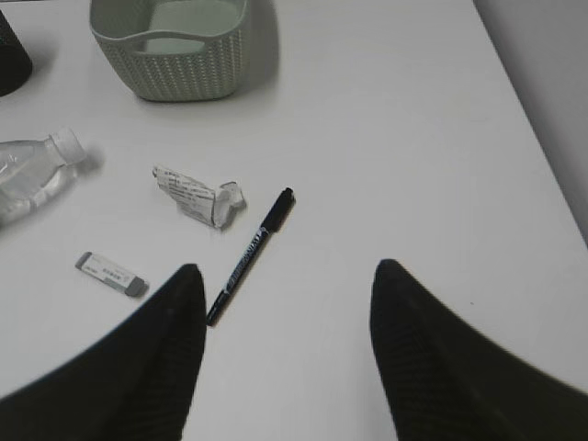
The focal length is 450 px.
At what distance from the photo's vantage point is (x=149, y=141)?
17.75 inches

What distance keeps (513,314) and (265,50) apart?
375mm

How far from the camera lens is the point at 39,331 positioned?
351mm

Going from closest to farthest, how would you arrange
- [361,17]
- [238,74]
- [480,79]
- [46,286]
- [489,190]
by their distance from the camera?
[46,286]
[489,190]
[238,74]
[480,79]
[361,17]

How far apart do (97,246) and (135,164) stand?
0.09 metres

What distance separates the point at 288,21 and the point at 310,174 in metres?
0.23

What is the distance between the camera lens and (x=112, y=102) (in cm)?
48.0

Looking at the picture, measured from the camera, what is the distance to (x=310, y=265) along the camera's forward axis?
1.240 feet

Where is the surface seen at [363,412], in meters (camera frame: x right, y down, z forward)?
(0.047, 0.146, 0.318)

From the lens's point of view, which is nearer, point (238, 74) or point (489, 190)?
point (489, 190)

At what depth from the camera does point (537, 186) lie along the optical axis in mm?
420

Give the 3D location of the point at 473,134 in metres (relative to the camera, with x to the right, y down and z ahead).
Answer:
(0.178, -0.069, 0.454)

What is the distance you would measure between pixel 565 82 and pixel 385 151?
19.9 centimetres

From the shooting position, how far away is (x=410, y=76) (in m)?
0.50

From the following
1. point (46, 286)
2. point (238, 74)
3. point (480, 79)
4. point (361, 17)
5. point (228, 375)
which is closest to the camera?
point (228, 375)

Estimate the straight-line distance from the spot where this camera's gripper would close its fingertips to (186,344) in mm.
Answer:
32

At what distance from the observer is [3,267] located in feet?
1.25

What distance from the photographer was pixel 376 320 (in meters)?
0.12

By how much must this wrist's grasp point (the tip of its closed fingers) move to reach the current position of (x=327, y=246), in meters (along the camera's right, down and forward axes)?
(0.028, 0.012, 0.266)

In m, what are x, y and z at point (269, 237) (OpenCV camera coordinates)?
(-0.023, 0.029, 0.393)

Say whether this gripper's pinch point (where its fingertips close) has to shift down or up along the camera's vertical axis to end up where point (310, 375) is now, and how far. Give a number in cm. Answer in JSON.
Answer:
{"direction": "down", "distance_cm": 10.0}

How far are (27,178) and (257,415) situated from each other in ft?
0.91

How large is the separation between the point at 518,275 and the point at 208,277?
0.837 ft

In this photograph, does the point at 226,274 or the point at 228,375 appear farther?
the point at 226,274

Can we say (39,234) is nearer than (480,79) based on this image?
Yes

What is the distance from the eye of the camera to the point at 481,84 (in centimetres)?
49.2

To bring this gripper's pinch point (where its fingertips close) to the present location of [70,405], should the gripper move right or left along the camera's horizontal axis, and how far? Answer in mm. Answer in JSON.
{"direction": "left", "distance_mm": 30}
